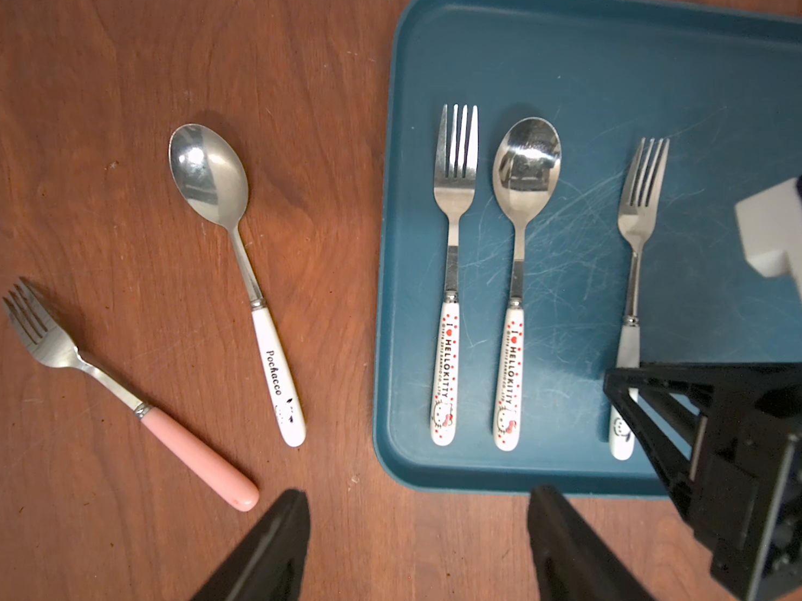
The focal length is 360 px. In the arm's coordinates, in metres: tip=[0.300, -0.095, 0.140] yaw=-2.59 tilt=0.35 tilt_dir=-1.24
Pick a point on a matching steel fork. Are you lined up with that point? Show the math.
Matching steel fork: pixel (456, 150)
Spot straight below the gripper: (409, 347)
Gap right in the picture: about 0.027 m
Gap up in the picture: about 0.107 m
Picture right, in the arm's axes = (cos(yaw), sin(yaw)) = (cos(-2.59), sin(-2.59)) = (-0.852, -0.524)
Picture up, in the arm's axes = (-sin(yaw), cos(yaw)) = (0.524, -0.852)
Move = gap right * picture right + gap up * picture up = 0.027 * (-0.852, -0.524) + 0.107 * (0.524, -0.852) = (0.033, -0.105) m
Goal = tip + move = (0.300, -0.095) + (0.033, -0.105) = (0.333, -0.200) m
Distance to move = sqrt(0.033^2 + (-0.105)^2) = 0.110 m
Lined up (within 0.02 m)? 0.110 >= 0.02, so no
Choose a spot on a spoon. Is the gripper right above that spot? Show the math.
Spoon: pixel (208, 170)
Spot straight below the gripper: (409, 347)
Gap right in the picture: about -0.101 m
Gap up in the picture: about 0.094 m
Picture right, in the arm's axes = (cos(yaw), sin(yaw)) = (cos(-2.59), sin(-2.59)) = (-0.852, -0.524)
Picture up, in the arm's axes = (-sin(yaw), cos(yaw)) = (0.524, -0.852)
Move = gap right * picture right + gap up * picture up = -0.101 * (-0.852, -0.524) + 0.094 * (0.524, -0.852) = (0.135, -0.027) m
Goal = tip + move = (0.300, -0.095) + (0.135, -0.027) = (0.435, -0.122) m
Distance to move = sqrt(0.135^2 + (-0.027)^2) = 0.138 m
Lined up (within 0.02 m)? 0.138 >= 0.02, so no
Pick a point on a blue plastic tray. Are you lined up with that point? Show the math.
Blue plastic tray: pixel (767, 94)
Spot straight below the gripper: (409, 347)
Gap right in the picture: about 0.211 m
Gap up in the picture: about 0.138 m
Picture right, in the arm's axes = (cos(yaw), sin(yaw)) = (cos(-2.59), sin(-2.59)) = (-0.852, -0.524)
Picture up, in the arm's axes = (-sin(yaw), cos(yaw)) = (0.524, -0.852)
Move = gap right * picture right + gap up * picture up = 0.211 * (-0.852, -0.524) + 0.138 * (0.524, -0.852) = (-0.107, -0.228) m
Goal = tip + move = (0.300, -0.095) + (-0.107, -0.228) = (0.193, -0.323) m
Distance to move = sqrt((-0.107)^2 + (-0.228)^2) = 0.252 m
Lined up (within 0.02 m)? 0.252 >= 0.02, so no
